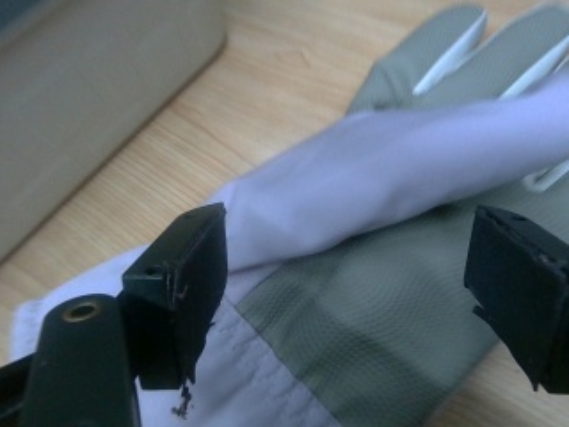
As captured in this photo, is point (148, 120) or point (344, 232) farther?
point (148, 120)

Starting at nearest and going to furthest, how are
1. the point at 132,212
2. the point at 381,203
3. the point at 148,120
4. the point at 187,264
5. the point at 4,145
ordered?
the point at 187,264 → the point at 381,203 → the point at 4,145 → the point at 132,212 → the point at 148,120

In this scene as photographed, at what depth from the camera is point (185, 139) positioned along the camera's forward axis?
7.65 inches

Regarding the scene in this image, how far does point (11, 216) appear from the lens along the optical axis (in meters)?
0.17

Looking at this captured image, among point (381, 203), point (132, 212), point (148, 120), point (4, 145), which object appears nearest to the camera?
point (381, 203)

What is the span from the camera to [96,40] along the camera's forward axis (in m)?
0.16

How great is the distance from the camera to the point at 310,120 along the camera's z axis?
0.19m

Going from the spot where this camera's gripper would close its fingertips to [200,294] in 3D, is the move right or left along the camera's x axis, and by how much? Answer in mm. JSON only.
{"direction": "left", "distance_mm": 33}

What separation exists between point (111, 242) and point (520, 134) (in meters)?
0.16

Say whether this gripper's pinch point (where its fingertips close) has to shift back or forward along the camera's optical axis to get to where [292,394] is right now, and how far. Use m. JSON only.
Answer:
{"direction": "back", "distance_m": 0.023}

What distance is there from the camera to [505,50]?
6.06 inches

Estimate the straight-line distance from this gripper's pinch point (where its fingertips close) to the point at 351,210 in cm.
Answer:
1.8

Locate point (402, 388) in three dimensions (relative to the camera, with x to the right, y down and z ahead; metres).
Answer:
(0.027, 0.040, 0.087)

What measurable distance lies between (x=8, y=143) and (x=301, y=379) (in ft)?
0.46

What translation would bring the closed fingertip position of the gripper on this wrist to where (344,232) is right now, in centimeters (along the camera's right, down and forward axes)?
(-0.1, -0.2, -1.4)

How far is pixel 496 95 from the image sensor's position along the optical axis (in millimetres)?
147

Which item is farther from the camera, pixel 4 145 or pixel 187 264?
pixel 4 145

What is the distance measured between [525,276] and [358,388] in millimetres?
44

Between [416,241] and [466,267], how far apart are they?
0.68 inches

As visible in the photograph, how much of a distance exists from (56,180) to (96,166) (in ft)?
0.06

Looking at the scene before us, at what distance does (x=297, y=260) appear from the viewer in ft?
0.34

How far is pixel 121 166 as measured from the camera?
193 millimetres

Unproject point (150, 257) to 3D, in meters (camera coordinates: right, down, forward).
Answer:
(-0.025, 0.008, 0.073)

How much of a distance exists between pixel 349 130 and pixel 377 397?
7.2 centimetres

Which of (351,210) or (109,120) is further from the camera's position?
(109,120)

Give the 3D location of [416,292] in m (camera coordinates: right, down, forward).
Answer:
(0.033, 0.020, 0.094)

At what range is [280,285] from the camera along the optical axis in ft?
0.33
